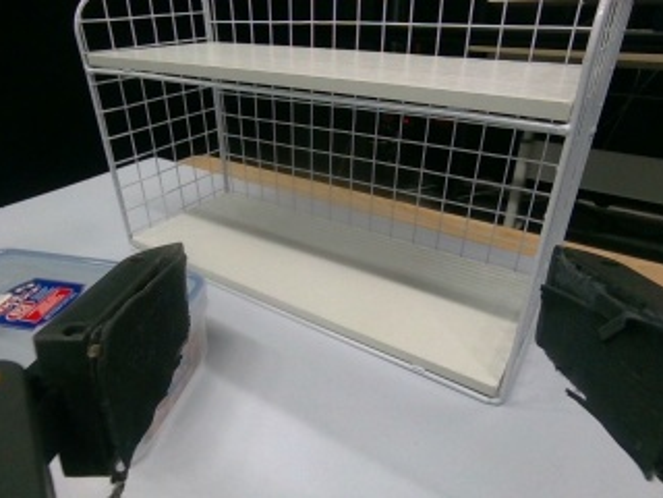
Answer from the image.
The range from the camera to the point at x=359, y=94 is 273 millimeters.
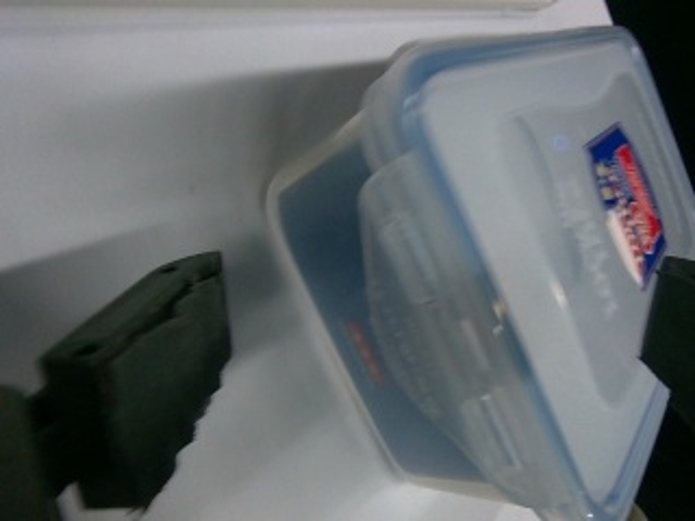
The range from the camera to the point at x=120, y=446 is 65 millimeters.
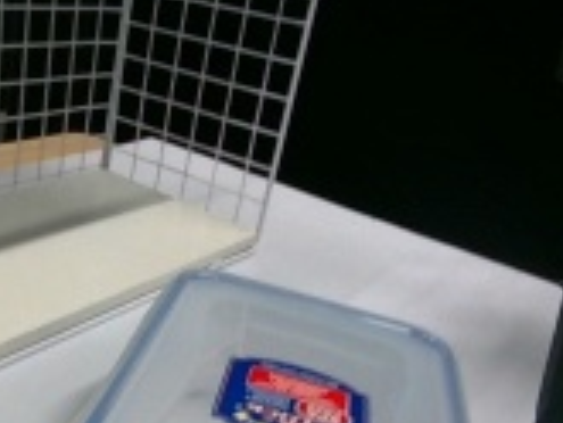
The range from the camera to the point at x=540, y=175 is 766 millimeters.
